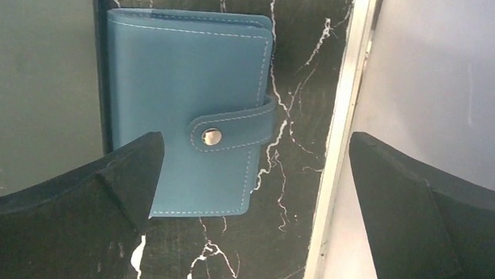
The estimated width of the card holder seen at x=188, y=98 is 8 centimeters.
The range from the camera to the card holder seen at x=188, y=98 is 16 centimeters.
